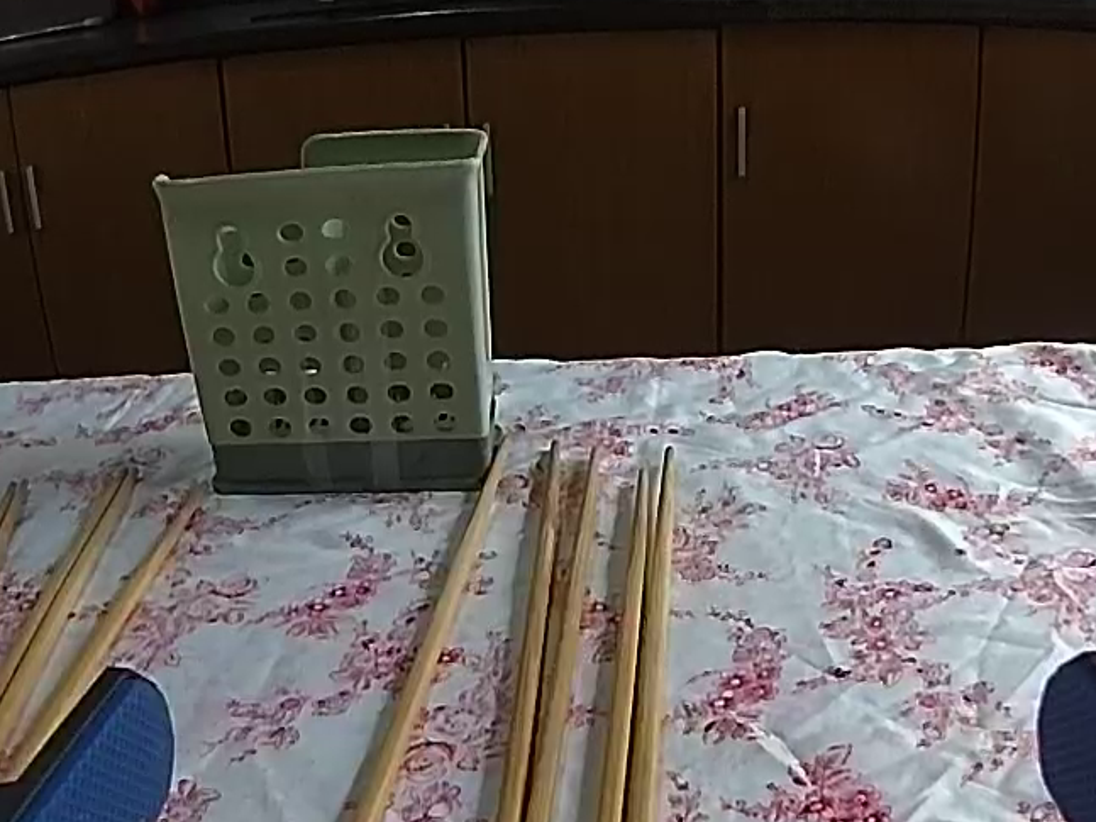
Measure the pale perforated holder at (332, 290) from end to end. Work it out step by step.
Actual size ≈ 15.5 cm
Edge pixels: (320, 135), (328, 489)
Size in pixels = √((328 − 320)² + (489 − 135)²) = 354 px
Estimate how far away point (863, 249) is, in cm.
162.1
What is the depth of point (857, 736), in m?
0.29
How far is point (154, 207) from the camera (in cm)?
154.0
